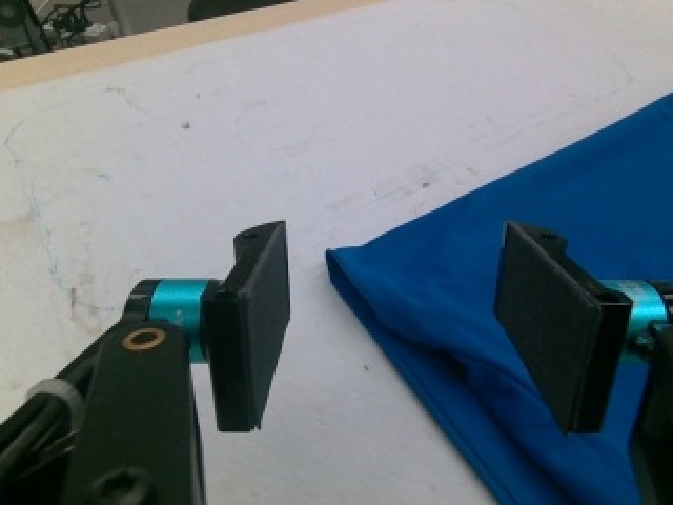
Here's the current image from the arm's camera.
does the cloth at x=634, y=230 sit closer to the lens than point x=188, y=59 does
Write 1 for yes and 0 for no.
1
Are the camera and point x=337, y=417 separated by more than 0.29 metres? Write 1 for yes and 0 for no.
0
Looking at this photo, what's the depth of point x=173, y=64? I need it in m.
Around 0.331 metres.
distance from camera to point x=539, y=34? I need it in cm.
Around 38.5 centimetres.
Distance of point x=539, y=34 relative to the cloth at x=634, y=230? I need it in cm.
Around 23.4 centimetres.
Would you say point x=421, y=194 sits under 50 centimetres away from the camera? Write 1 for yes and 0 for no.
1
